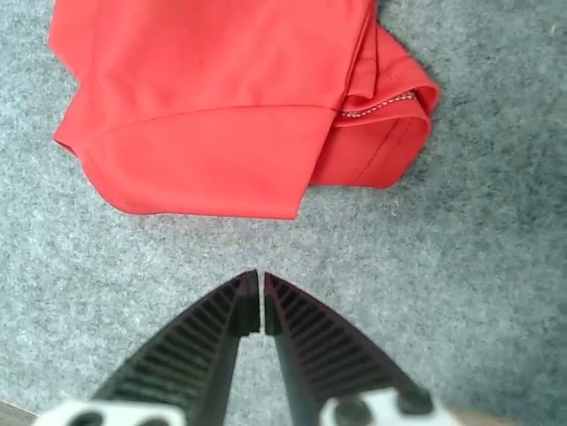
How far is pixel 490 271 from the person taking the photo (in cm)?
19.8

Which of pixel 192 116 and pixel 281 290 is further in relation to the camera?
pixel 192 116

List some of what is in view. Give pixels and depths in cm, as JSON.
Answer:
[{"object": "red shirt", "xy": [222, 98], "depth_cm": 19.2}]

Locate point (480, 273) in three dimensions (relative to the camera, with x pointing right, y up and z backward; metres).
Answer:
(0.098, -0.030, -0.199)

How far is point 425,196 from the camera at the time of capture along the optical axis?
0.200 m

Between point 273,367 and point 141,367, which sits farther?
point 273,367

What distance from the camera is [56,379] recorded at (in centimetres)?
25.1

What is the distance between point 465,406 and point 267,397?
104 millimetres

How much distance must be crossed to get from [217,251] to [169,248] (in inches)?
1.13

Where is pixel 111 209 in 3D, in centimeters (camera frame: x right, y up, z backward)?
(-9.9, 0.3, -23.2)

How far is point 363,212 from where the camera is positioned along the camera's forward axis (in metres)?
0.206

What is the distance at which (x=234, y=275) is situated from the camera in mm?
224

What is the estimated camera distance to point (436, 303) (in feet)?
0.670

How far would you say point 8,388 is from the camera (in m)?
0.257

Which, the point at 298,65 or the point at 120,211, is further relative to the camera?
the point at 120,211

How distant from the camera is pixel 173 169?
0.630 feet

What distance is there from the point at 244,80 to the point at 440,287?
14.1 cm

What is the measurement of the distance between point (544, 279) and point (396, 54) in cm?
12.9
